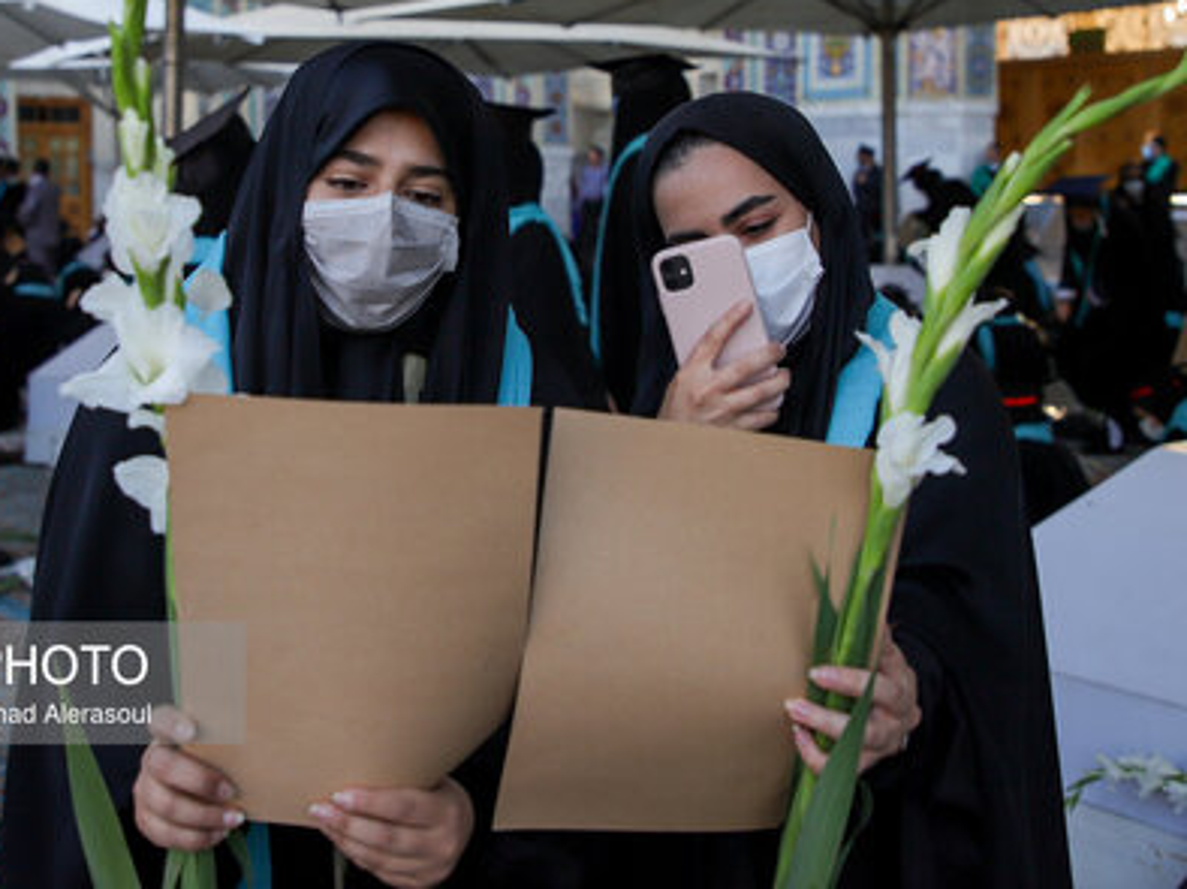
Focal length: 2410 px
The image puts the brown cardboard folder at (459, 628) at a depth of 160 centimeters.
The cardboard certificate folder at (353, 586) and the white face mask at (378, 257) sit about 47 centimeters from each other.
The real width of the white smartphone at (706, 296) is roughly 8 centimeters.
